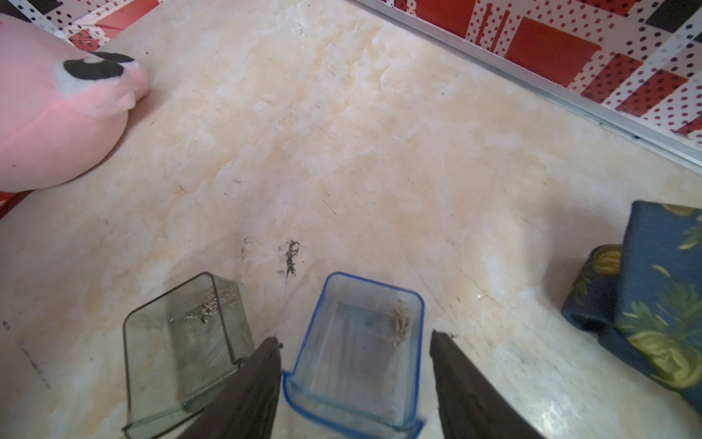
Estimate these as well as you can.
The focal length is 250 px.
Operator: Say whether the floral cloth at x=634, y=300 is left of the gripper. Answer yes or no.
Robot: no
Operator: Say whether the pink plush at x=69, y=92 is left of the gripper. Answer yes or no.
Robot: yes
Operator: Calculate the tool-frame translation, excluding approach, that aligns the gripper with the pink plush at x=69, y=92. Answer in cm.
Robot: 17.4 left, 8.4 up
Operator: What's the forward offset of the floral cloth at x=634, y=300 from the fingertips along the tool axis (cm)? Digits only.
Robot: 1.5
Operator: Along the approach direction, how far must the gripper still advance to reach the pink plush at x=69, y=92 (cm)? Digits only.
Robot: 10.0
